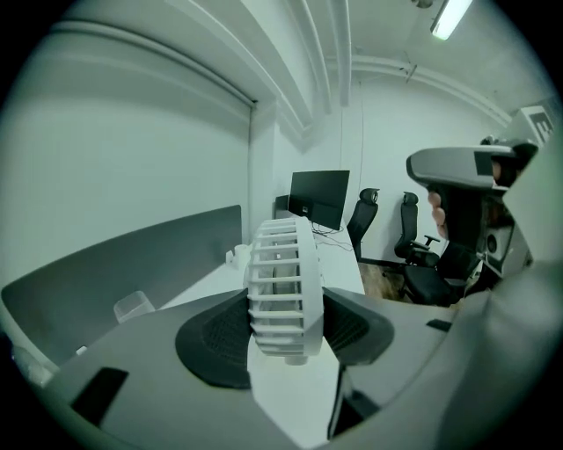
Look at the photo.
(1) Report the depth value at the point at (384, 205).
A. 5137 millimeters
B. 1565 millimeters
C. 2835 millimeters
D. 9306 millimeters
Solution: B. 1565 millimeters
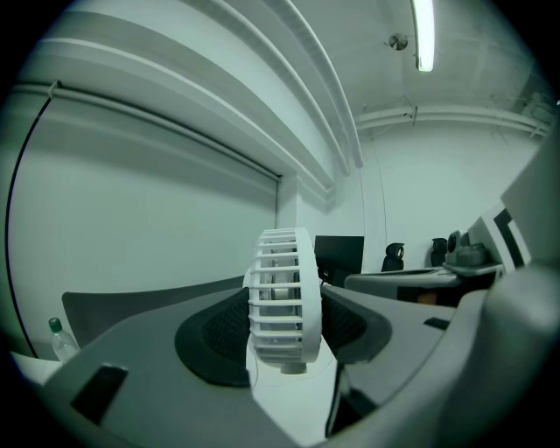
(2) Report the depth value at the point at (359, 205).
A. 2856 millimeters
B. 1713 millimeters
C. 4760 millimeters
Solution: B. 1713 millimeters
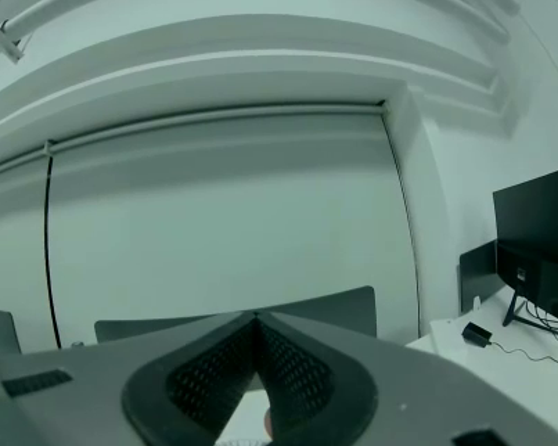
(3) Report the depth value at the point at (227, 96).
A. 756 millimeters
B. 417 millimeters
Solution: A. 756 millimeters
